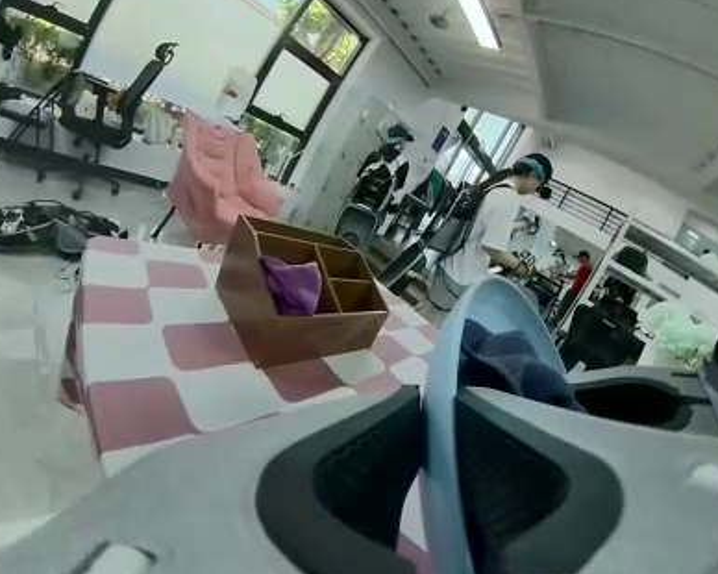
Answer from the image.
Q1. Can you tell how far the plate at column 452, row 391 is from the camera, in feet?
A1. about 0.3 feet

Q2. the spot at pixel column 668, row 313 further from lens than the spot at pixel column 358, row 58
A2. no

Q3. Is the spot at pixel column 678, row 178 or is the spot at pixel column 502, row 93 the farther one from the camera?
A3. the spot at pixel column 502, row 93

